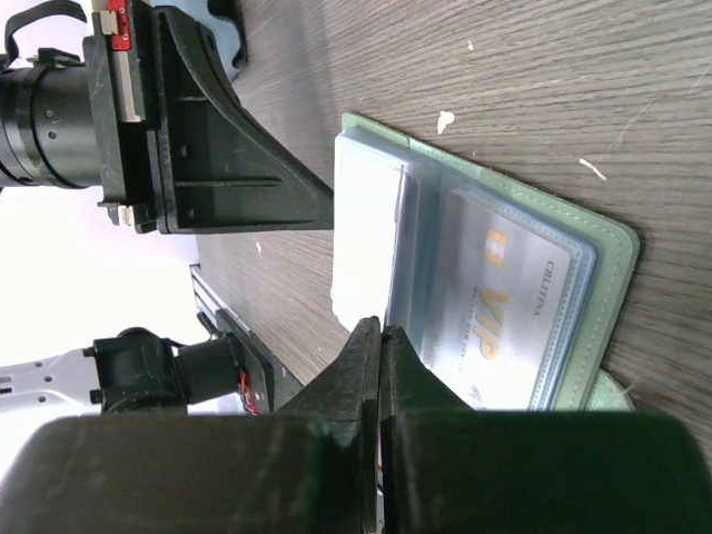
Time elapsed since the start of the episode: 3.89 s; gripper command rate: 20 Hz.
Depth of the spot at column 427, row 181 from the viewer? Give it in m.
approximately 0.174 m

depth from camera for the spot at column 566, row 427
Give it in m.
approximately 0.033 m

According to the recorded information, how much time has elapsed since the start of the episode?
3.89 s

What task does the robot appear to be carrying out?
The robot appears to be handling a card holder, possibly turning its leaves or working with its cards.

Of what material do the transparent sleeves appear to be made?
The transparent sleeves appear to be made of clear, flexible plastic.

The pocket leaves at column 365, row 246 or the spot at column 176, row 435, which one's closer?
the spot at column 176, row 435

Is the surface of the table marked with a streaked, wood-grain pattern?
Yes, the surface of the table has a streaked, wood-grain pattern.

